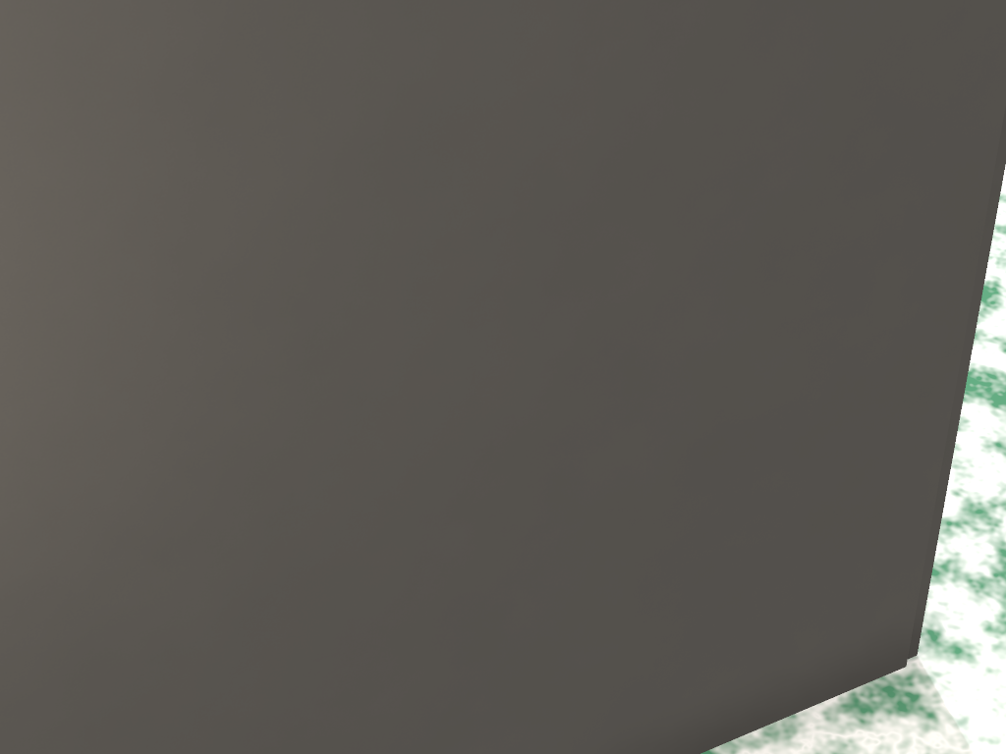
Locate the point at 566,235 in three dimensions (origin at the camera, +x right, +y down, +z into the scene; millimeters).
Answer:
(22, -50, 923)

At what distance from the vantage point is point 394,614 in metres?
0.993

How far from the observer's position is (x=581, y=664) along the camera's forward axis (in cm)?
107.1

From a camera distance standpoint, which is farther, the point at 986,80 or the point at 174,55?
the point at 986,80

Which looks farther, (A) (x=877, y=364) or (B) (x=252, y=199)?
(A) (x=877, y=364)

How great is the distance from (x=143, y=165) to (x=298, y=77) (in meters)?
0.056

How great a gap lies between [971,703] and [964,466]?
163 millimetres

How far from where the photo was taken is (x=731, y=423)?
3.382ft

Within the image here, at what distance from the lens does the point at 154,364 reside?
85.9 centimetres

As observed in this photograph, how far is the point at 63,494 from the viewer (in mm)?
871

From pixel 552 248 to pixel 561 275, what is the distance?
14mm

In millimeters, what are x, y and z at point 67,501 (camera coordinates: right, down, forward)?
(-145, 41, 874)

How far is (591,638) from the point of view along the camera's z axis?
106.5 centimetres

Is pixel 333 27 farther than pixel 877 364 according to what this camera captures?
No

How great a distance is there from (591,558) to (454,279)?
0.173 m

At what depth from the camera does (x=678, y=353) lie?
0.990m

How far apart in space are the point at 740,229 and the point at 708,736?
0.279m

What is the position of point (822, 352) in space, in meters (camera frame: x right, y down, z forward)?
(0.126, -0.009, 1.035)

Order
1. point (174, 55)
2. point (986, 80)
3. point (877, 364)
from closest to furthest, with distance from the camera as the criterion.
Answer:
point (174, 55) < point (986, 80) < point (877, 364)

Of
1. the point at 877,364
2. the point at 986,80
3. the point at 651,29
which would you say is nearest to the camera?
the point at 651,29

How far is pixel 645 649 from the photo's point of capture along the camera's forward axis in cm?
108.8

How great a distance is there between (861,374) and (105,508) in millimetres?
329

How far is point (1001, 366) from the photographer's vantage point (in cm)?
136.9
